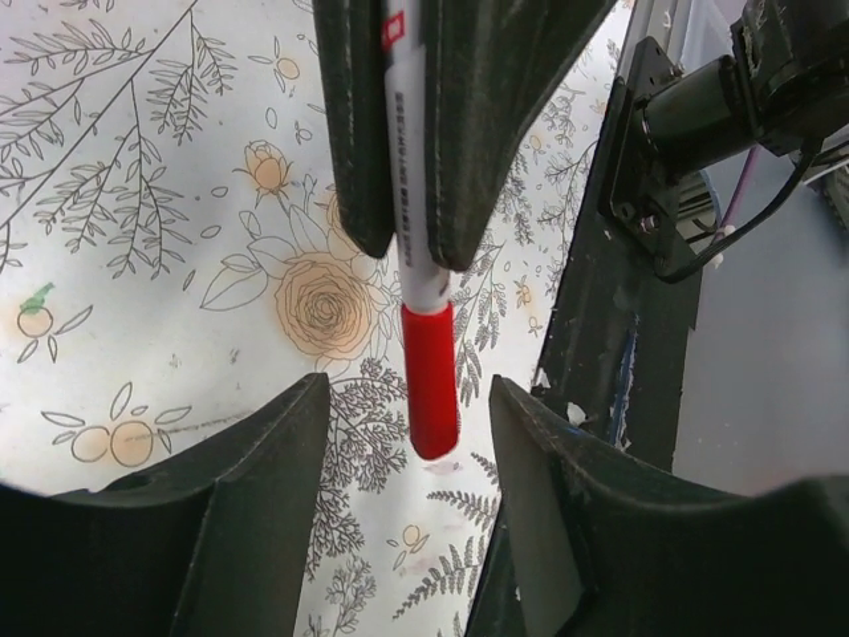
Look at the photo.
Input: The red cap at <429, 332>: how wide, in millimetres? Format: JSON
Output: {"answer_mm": 10}
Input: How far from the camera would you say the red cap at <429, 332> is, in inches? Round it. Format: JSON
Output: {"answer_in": 4}
